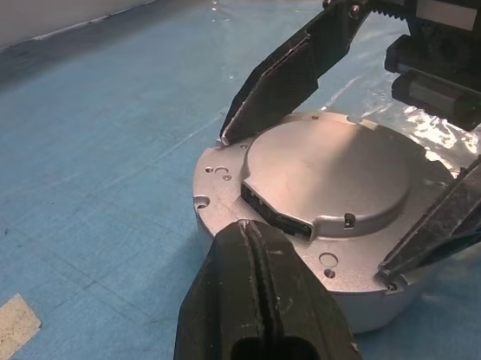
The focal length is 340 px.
the central hub seen at (322, 177) grip opening (meters)	0.052
depth of the short round silver motor housing (meters)	0.109
viewer distance to the central hub seen at (322, 177) (meters)	0.112
